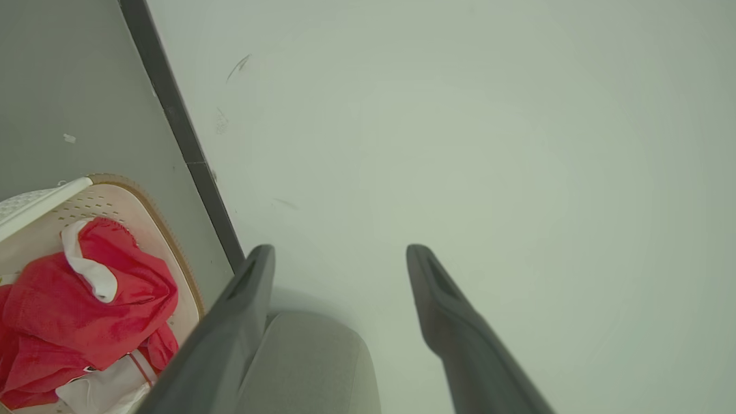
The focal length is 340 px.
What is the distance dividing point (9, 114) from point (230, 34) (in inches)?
11.96

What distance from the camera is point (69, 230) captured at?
1.107 feet

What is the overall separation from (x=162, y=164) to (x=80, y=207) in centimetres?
23.8

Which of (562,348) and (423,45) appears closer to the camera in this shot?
(423,45)

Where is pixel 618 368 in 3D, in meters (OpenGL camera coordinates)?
(0.558, -0.360, -0.754)

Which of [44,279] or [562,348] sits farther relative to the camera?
[562,348]

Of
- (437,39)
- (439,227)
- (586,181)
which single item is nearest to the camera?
(437,39)

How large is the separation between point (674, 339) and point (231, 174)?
0.947 metres

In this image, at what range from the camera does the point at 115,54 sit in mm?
486

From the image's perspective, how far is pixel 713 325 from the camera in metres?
0.643

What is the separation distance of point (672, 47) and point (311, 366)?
0.752 meters

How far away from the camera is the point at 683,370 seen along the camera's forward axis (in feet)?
2.364

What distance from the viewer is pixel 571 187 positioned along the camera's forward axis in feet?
1.822

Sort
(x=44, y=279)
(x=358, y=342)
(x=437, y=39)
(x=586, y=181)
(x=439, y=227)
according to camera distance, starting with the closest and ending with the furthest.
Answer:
1. (x=44, y=279)
2. (x=437, y=39)
3. (x=586, y=181)
4. (x=439, y=227)
5. (x=358, y=342)

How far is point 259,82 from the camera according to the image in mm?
542

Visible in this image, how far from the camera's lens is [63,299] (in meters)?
0.319

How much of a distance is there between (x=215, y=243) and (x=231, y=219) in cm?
7.5

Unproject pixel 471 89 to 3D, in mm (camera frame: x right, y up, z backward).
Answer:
(152, 173, -502)

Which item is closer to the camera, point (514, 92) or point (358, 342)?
point (514, 92)

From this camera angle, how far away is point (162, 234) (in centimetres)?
39.8

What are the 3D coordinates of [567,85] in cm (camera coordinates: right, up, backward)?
(27.7, 16.9, -47.6)

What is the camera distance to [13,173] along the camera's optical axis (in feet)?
1.142

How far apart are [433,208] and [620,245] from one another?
1.062ft
